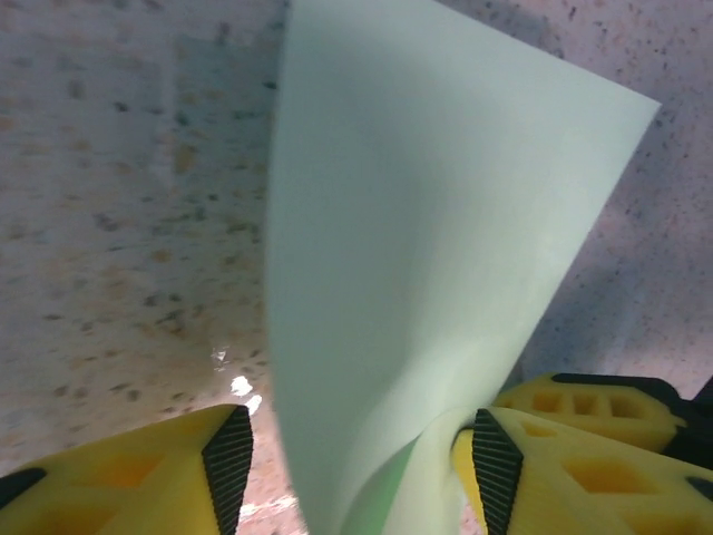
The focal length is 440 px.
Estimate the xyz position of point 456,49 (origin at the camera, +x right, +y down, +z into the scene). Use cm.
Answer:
(2.6, -5.6, 11.1)

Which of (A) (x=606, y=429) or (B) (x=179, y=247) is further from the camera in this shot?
(A) (x=606, y=429)

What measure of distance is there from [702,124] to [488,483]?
19.2cm

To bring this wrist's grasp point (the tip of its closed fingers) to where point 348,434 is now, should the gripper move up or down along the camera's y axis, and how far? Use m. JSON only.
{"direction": "down", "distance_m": 0.019}

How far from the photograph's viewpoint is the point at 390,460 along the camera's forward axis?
5.76 inches

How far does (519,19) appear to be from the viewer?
0.117 meters

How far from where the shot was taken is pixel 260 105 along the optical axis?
0.291ft

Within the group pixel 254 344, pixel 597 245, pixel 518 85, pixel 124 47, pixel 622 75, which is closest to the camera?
pixel 124 47

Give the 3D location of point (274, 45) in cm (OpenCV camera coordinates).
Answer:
(-1.6, -4.4, 8.6)

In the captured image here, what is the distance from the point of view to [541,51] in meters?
0.125

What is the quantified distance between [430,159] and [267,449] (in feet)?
0.295

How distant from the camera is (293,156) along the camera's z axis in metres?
0.096

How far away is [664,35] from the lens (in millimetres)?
153

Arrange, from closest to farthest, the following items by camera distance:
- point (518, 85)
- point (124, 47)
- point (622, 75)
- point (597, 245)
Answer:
point (124, 47) → point (518, 85) → point (622, 75) → point (597, 245)

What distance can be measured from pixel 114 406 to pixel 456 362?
106 millimetres

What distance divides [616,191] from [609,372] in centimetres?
9.7

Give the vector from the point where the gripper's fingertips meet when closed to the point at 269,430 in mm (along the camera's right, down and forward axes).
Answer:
(-24, 9, 21)

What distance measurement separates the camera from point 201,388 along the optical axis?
0.330 feet

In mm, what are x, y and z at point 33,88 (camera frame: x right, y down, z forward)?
(-52, -29, 69)

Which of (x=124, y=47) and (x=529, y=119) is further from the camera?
(x=529, y=119)

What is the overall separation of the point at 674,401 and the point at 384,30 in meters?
0.144

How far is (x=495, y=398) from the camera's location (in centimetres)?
15.9

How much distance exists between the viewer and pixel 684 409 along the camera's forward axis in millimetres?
136

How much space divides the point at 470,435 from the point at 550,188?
0.088 meters

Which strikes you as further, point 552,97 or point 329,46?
point 552,97

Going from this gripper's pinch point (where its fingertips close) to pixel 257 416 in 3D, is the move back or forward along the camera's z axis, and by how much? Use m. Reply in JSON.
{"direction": "forward", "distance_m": 0.018}

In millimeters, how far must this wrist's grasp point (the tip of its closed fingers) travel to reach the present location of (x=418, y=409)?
59
